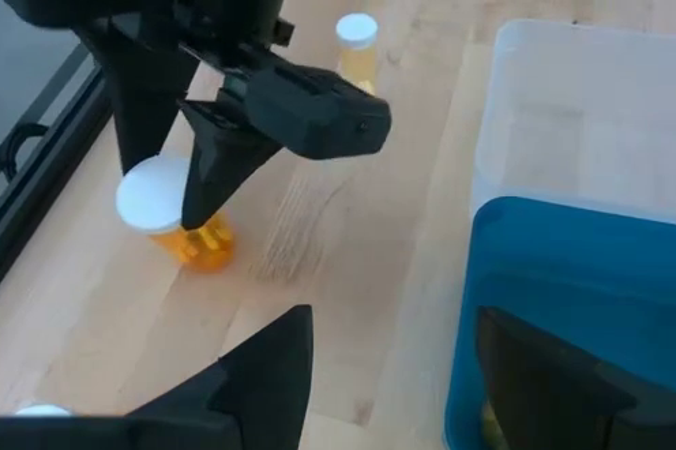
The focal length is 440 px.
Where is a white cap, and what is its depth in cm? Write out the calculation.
Pixel: (357, 25)
Opposite edges: (337, 30), (376, 30)
Size in the image = 376 - 337 = 39 px
Real size: about 2.5 cm
Depth = focal length * real size / size in the image = 440 * 2.5 / 39 = 28.2 cm
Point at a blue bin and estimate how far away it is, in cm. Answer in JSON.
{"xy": [660, 293], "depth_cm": 25.0}
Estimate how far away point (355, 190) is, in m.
0.299
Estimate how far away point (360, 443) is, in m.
0.231
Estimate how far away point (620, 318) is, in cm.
25.1
